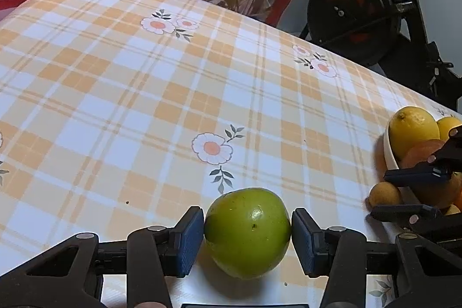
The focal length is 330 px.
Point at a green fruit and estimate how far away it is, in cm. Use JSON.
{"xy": [246, 224], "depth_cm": 14.1}
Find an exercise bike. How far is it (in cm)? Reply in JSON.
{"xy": [357, 6], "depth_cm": 125.7}
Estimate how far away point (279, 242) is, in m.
0.145
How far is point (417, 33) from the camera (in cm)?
111.6
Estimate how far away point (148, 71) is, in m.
0.272
